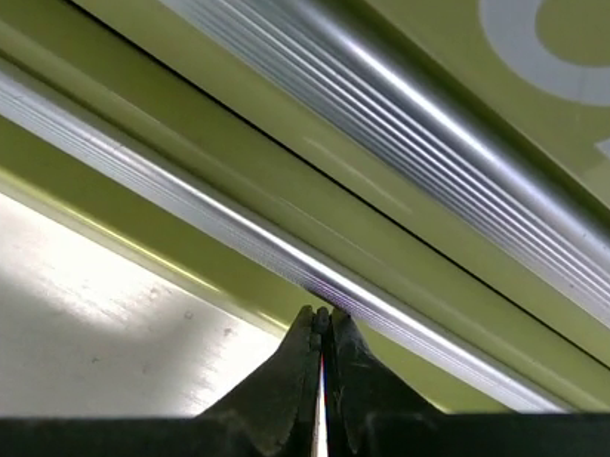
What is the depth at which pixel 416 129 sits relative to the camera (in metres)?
0.077

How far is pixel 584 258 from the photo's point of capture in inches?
3.50

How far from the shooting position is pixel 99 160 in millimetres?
116

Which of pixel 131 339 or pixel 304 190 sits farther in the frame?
pixel 131 339

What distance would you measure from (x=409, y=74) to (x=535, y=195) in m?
0.027

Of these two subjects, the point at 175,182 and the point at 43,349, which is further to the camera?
the point at 43,349

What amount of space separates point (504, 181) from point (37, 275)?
0.132m

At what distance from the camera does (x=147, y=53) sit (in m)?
0.107

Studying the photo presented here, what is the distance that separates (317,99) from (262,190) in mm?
39

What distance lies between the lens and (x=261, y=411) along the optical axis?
8.2cm

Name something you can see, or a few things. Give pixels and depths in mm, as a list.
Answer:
- drawer box [424, 8]: 64 mm
- silver strip [218, 222]: 122 mm

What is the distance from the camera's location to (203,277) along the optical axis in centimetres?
15.3

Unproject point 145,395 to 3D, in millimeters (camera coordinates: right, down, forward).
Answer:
(-46, 49, 171)

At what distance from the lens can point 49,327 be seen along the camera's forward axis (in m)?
0.162

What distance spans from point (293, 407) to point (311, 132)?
1.97 inches

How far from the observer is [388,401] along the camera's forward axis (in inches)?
3.36

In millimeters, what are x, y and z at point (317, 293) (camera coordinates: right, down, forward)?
(3, 15, 136)

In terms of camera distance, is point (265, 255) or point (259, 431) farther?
point (265, 255)
